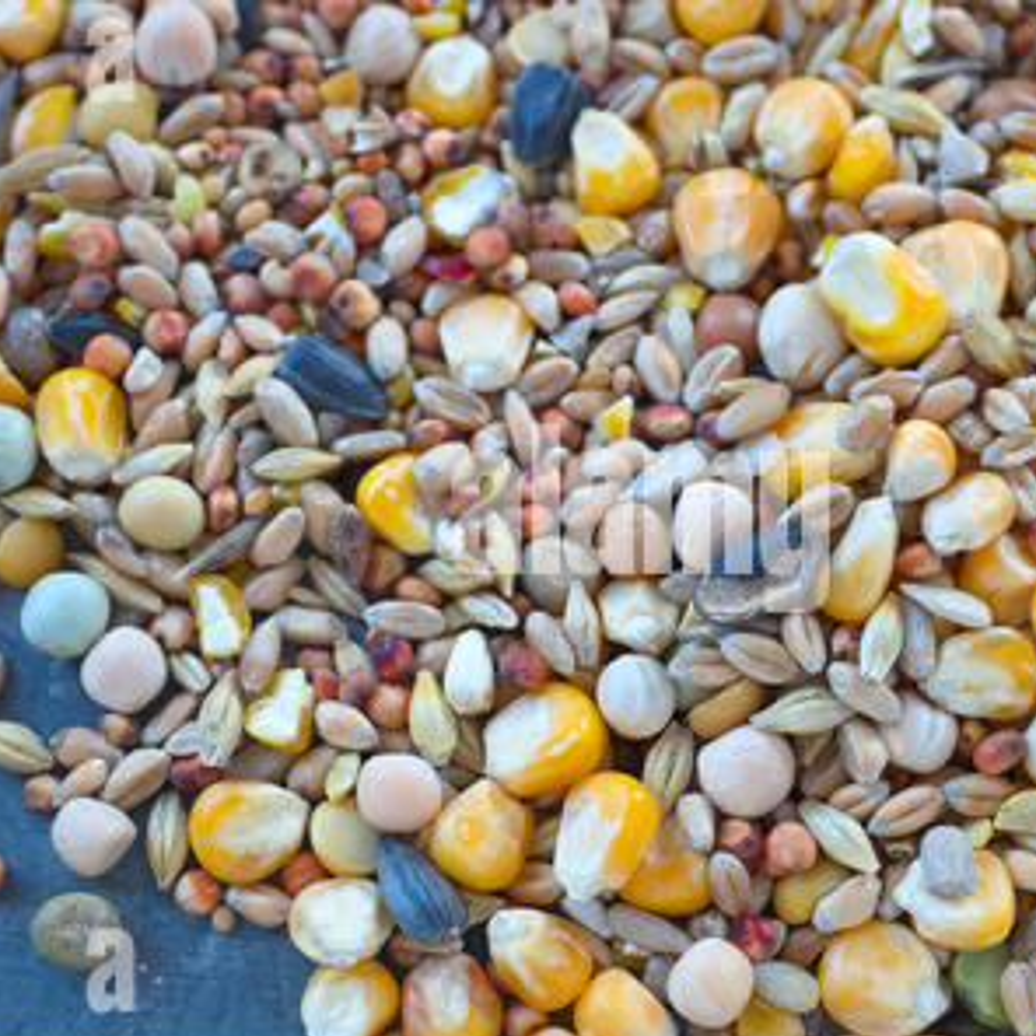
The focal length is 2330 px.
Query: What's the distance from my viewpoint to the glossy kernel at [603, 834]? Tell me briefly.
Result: The camera is separated from the glossy kernel at [603, 834] by 6.7 in.
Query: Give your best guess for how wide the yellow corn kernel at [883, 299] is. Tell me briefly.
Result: The yellow corn kernel at [883, 299] has a width of 0.3 in.
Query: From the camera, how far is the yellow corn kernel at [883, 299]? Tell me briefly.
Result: Looking through the camera, the yellow corn kernel at [883, 299] is about 7.1 in away.
